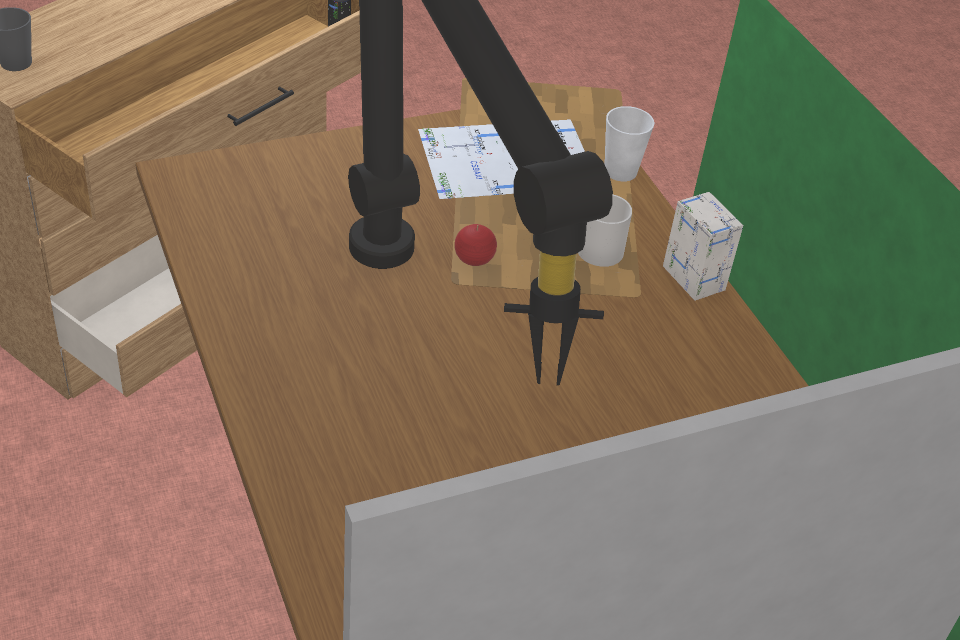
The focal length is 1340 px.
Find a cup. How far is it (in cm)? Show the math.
Pixel: (626, 141)
Edge pixels: (627, 180), (630, 107)
Size in pixels = √((630 - 627)² + (180 - 107)²) = 73 px
Physical size ≈ 13.3 cm
Distance from the camera = focal length · physical size / size in pixels = 1340 · 13.3 / 73 = 244.1 cm
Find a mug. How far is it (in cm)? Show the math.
Pixel: (608, 235)
Edge pixels: (597, 265), (617, 196)
Size in pixels = √((617 - 597)² + (265 - 196)²) = 72 px
Physical size ≈ 12.2 cm
Distance from the camera = focal length · physical size / size in pixels = 1340 · 12.2 / 72 = 227.1 cm
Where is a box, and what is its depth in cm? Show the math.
Pixel: (702, 245)
Edge pixels: (688, 293), (714, 198)
Size in pixels = √((714 - 688)² + (293 - 198)²) = 98 px
Physical size ≈ 16.4 cm
Distance from the camera = focal length · physical size / size in pixels = 1340 · 16.4 / 98 = 224.2 cm
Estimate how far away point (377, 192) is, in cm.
211.3
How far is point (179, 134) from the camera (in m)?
2.71
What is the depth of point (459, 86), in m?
4.28
